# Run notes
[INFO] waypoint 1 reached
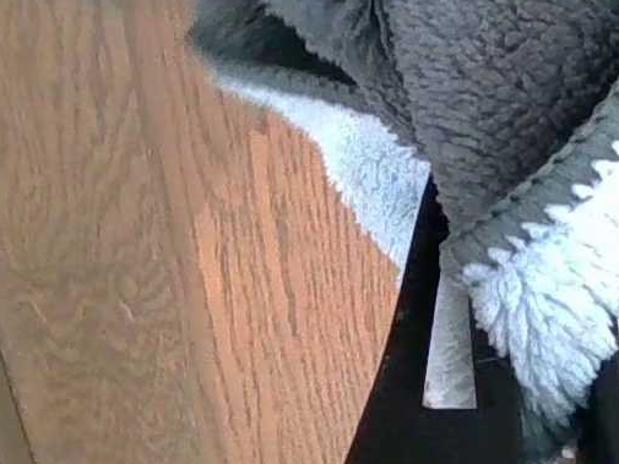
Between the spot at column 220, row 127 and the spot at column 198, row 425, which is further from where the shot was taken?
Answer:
The spot at column 198, row 425
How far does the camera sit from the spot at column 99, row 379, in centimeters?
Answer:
57.6 cm
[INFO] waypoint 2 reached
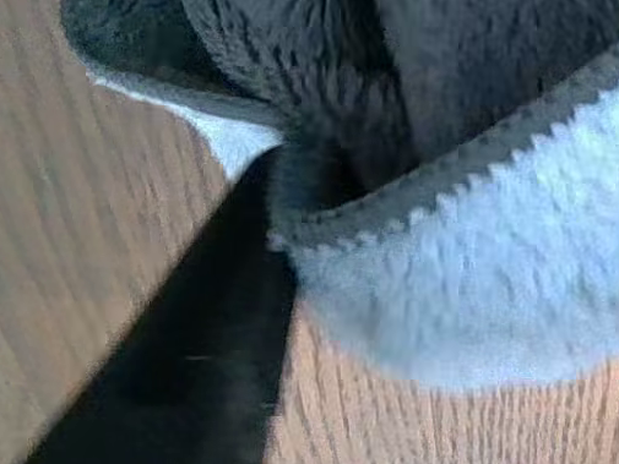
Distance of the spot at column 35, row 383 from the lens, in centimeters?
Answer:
26.4 cm
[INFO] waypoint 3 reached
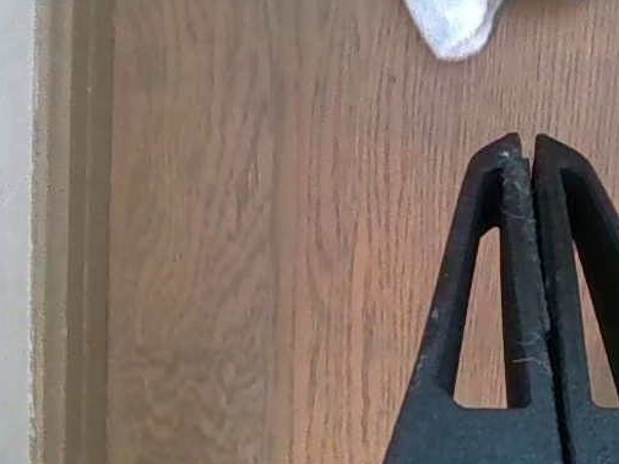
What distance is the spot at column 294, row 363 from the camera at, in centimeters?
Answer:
60.2 cm
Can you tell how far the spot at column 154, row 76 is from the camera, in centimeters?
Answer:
58.9 cm
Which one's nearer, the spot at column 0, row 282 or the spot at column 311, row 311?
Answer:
The spot at column 0, row 282
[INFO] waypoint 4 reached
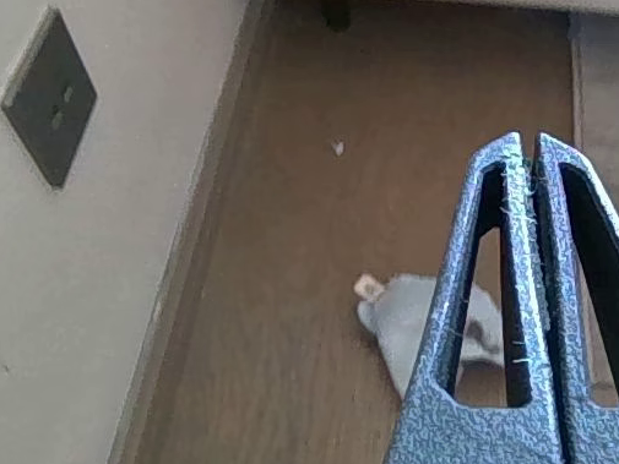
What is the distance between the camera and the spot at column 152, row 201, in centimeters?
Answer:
74.3 cm
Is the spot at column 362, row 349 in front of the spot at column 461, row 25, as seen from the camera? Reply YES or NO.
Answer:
YES
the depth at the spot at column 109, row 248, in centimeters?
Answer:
66.2 cm
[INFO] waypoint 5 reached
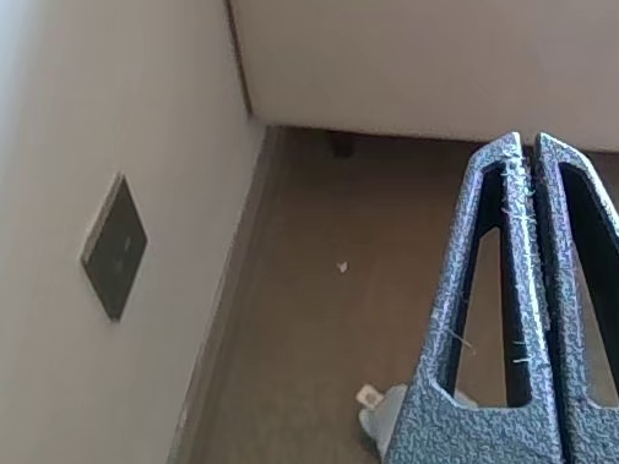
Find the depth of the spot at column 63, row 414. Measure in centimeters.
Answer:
60.4 cm
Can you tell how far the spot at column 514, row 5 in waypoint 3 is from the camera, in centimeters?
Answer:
54.1 cm
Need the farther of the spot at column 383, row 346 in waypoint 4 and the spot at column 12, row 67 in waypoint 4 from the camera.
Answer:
The spot at column 383, row 346 in waypoint 4
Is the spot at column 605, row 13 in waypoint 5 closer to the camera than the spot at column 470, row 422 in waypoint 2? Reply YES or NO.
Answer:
NO
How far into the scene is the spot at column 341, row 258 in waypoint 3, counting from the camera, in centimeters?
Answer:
58.6 cm
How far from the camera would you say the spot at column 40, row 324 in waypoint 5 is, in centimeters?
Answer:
55.8 cm
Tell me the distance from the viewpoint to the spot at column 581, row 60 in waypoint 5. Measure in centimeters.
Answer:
86.8 cm
